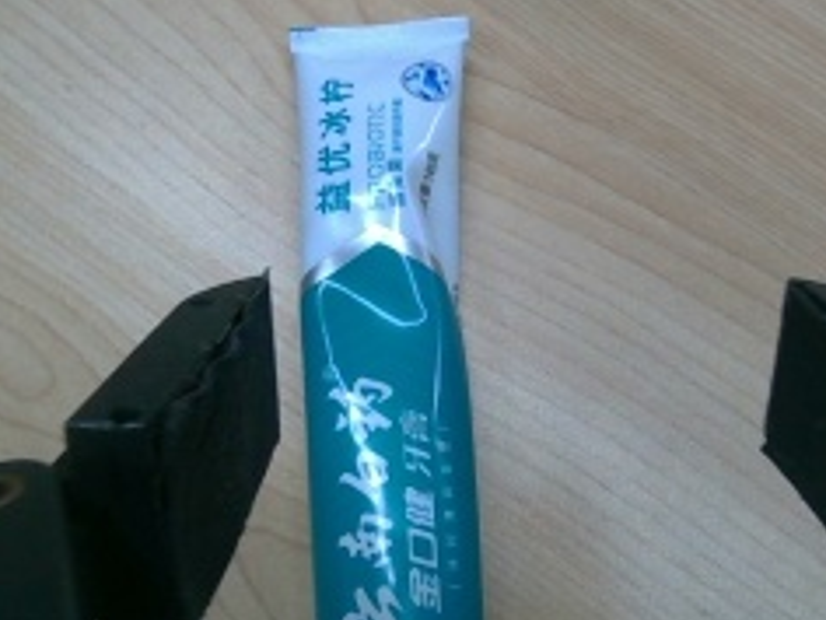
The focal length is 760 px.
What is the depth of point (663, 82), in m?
0.21
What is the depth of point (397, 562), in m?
0.14
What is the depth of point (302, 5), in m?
0.21
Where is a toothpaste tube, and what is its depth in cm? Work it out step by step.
Position in the image: (393, 383)
Endpoints: (304, 361), (462, 357)
Size in pixels = √((462 − 304)² + (361 − 357)²) = 158 px
Physical size ≈ 3.3 cm
Depth = focal length × physical size ÷ size in pixels = 760 × 3.3 ÷ 158 = 15.9 cm
